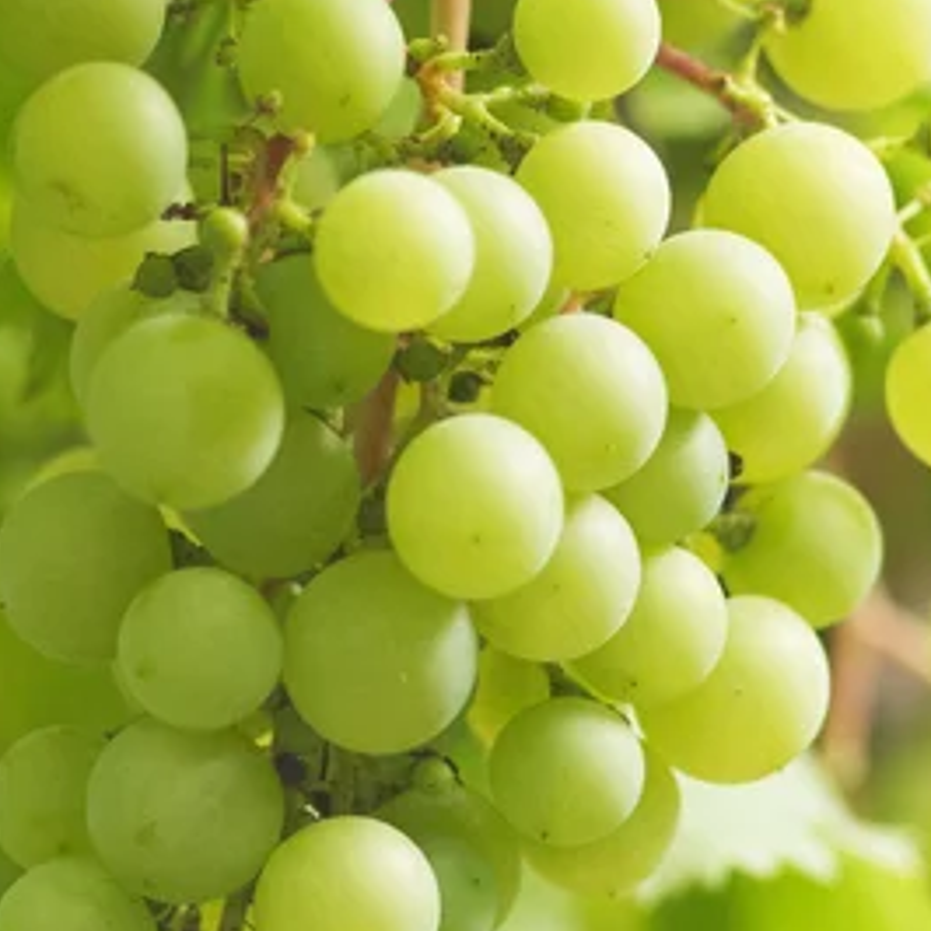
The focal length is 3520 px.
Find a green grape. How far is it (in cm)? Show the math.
Location: (183, 411)
Edges: (96, 372), (274, 449)
Apparent size = √((274 - 96)² + (449 - 372)²) = 194 px
Real size ≈ 1.6 cm
Distance from the camera = focal length · real size / apparent size = 3520 · 1.6 / 194 = 29.0 cm
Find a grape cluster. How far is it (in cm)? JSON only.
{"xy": [407, 582], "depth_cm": 29.8}
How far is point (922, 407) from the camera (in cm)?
34.1
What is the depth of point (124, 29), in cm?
31.0
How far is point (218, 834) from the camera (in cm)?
29.7
